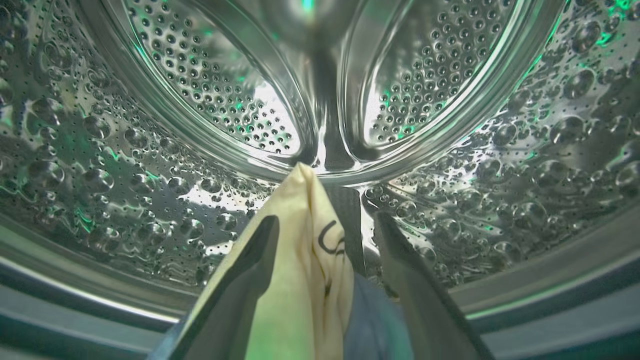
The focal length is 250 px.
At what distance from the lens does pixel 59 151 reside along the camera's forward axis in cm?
18.4

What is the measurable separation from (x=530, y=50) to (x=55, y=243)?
39.7 cm

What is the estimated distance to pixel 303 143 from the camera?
0.318m

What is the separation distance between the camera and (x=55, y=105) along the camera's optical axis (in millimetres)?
186

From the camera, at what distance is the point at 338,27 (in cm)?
22.9

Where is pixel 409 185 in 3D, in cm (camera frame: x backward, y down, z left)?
(-27.8, -0.5, -10.1)

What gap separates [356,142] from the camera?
1.005ft

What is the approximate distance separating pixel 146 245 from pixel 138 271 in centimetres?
2.4

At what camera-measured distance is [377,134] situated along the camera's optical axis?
0.294 meters

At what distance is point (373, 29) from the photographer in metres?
0.230

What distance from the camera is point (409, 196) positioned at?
270mm

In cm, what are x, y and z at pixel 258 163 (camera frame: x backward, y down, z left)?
(-32.4, -3.5, 8.1)

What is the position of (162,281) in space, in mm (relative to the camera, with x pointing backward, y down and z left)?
(-198, 75, 130)

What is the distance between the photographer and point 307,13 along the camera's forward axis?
0.727 ft
